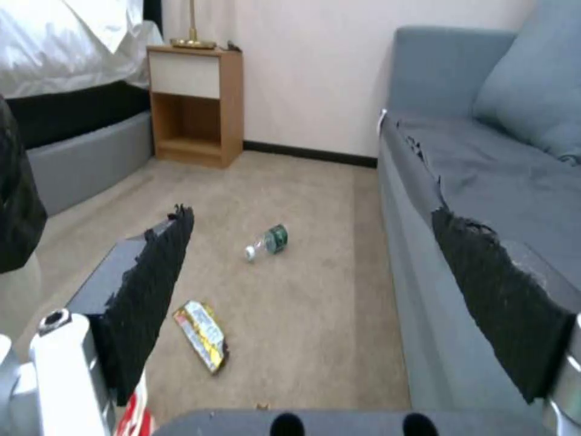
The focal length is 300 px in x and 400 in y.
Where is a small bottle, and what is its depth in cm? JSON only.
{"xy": [273, 241], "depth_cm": 97.1}
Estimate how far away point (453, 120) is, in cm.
120.4
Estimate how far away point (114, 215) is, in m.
1.119
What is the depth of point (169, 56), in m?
1.439
